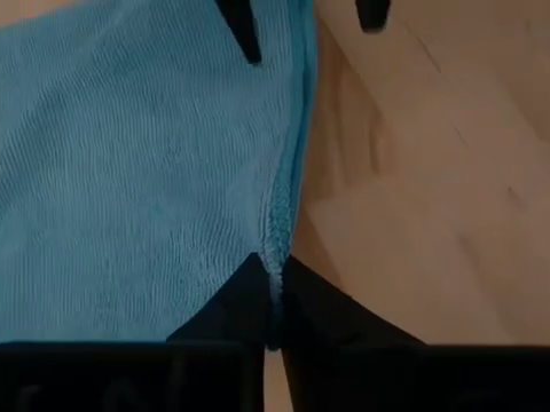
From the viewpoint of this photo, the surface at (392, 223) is 6 inches away.
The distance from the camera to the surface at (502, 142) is 6 inches.
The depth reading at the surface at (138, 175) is 7 inches.
